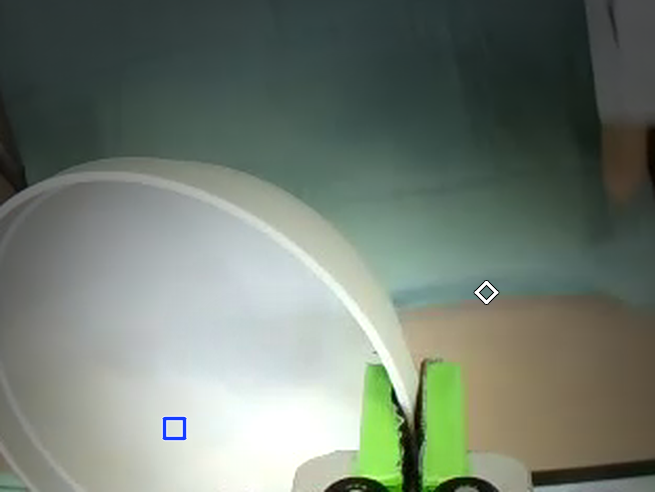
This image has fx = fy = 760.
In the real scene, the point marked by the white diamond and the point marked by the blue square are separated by 29 cm, point to point.
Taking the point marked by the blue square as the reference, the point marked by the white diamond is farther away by 25 cm.
